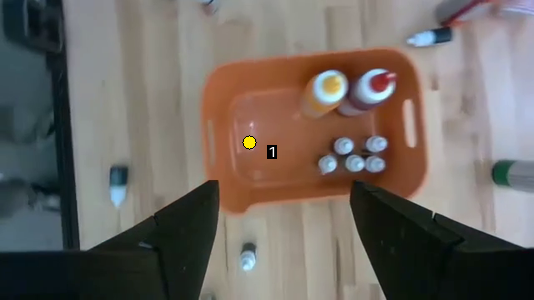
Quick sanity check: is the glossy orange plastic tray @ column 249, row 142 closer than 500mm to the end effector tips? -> yes
